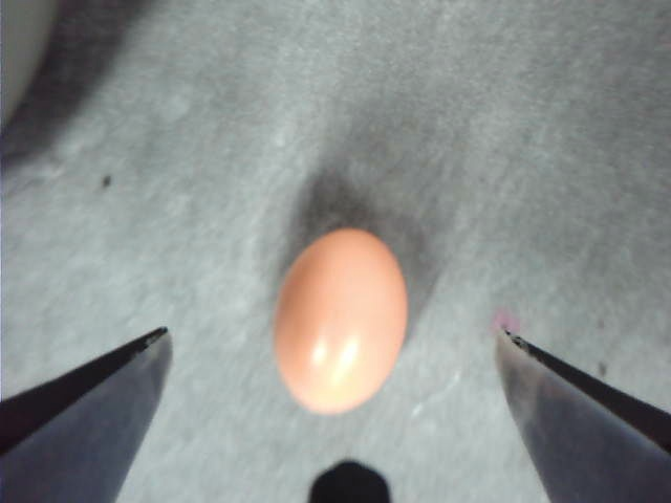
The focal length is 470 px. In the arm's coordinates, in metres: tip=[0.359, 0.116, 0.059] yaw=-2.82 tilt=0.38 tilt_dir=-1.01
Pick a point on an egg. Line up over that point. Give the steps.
Egg: at (342, 319)
Spot straight below the gripper: (346, 333)
Gap right in the picture ≈ -0.002 m
Gap up in the picture ≈ 0.004 m
Picture right, in the arm's axes = (cos(yaw), sin(yaw)) = (cos(-2.82), sin(-2.82)) = (-0.949, -0.316)
Picture up, in the arm's axes = (-sin(yaw), cos(yaw)) = (0.316, -0.949)
Move = gap right × picture right + gap up × picture up = -0.002 × (-0.949, -0.316) + 0.004 × (0.316, -0.949) = (0.003, -0.003) m
New position = tip + move = (0.359, 0.116) + (0.003, -0.003) = (0.362, 0.113) m
Distance to move = √(0.003² + (-0.003)²) = 0.004 m
Lined up before moving (within 0.02 m)? 0.004 < 0.02, so yes
